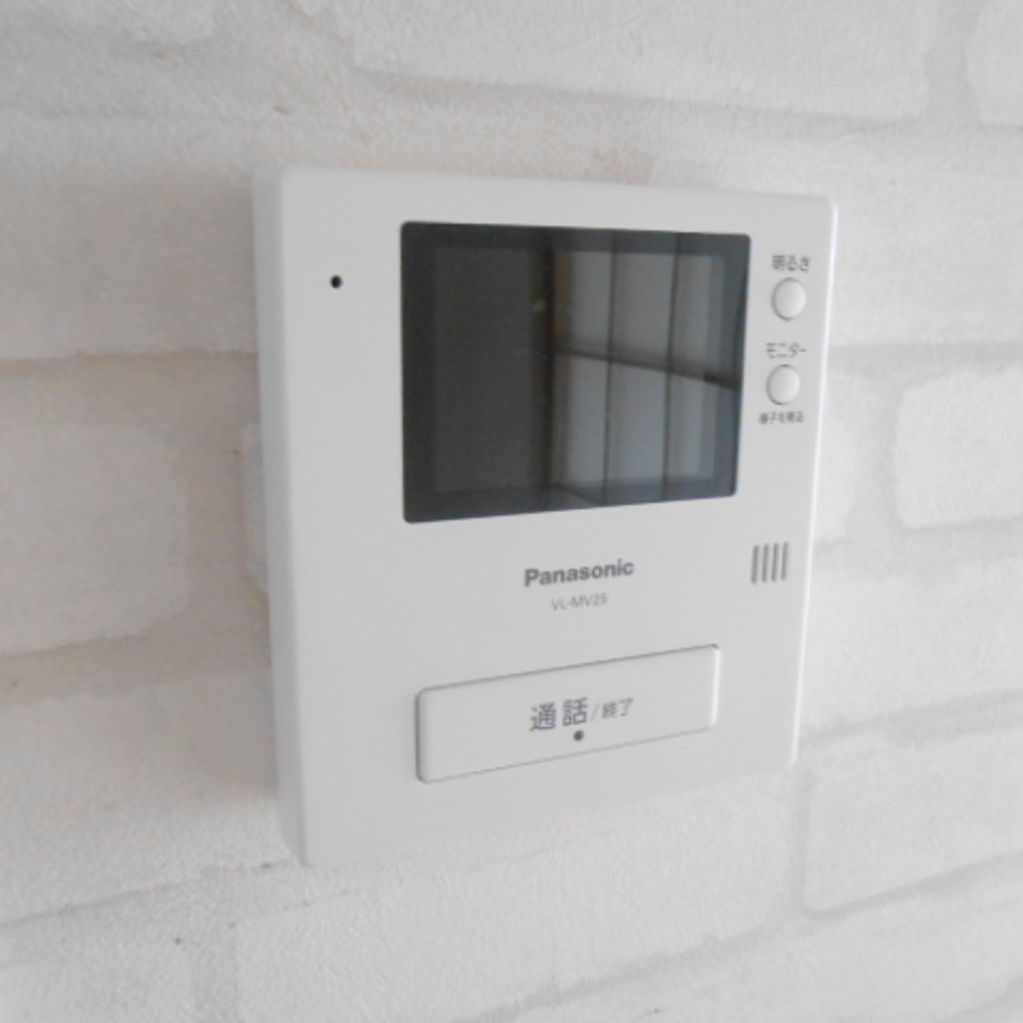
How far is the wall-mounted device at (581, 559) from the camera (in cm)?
25.0
